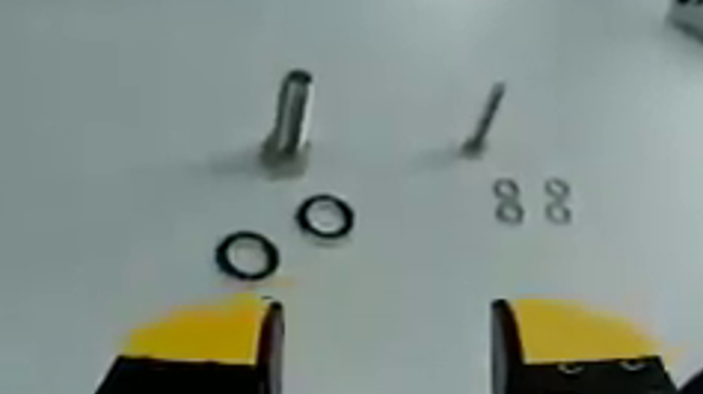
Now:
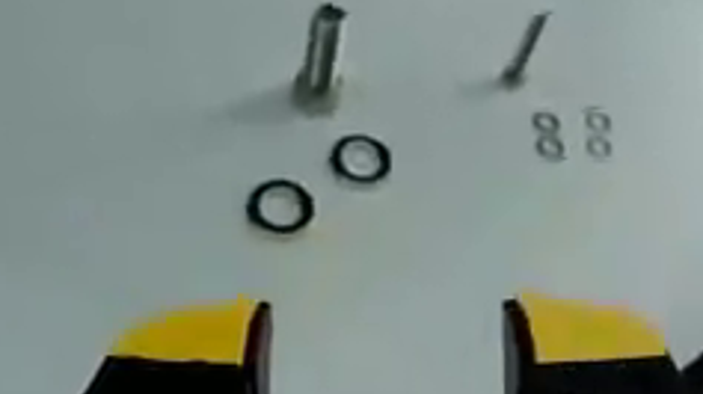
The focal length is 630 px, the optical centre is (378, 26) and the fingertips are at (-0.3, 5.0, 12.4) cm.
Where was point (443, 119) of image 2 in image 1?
[406, 184]
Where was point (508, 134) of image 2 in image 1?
[469, 200]
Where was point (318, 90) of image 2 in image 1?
[286, 151]
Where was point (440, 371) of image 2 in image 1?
out of view
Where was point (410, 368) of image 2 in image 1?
out of view
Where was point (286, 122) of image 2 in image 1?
[254, 181]
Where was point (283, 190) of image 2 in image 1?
[250, 242]
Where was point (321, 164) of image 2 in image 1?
[288, 220]
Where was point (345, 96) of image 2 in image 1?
[312, 159]
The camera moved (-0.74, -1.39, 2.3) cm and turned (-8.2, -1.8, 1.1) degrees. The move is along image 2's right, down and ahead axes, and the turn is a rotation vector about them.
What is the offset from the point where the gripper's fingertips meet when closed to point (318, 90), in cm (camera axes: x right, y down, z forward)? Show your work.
Same point in image 1: (286, 151)
Lens distortion: too large to triangulate
Estimated depth ≈ 36.0 cm
Right of the camera = (x − centre x) × depth / focal length = (318 − 378) × 36.0 / 630 = -3.4 cm
Down from the camera = (y − centre y) × depth / focal length = (90 − 26) × 36.0 / 630 = 3.7 cm
Offset = (right, down, depth) − fingertips = (-3.4, 3.7, 36.0) − (-0.3, 5.0, 12.4) = (-3.1, -1.3, 23.6) cm
Is that point where the fingertips would close? no
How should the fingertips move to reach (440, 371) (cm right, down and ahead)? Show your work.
Same point in image 1: out of view, so can't triangulate
Estimated depth ≈ 26.2 cm
Right of the camera ≈ 2.9 cm
Down from the camera ≈ 16.1 cm
Offset = (right, down, depth) − fingertips = (2.9, 16.1, 26.2) − (-0.3, 5.0, 12.4) = (3.2, 11.1, 13.8) cm
Is that point where the fingertips would close? no
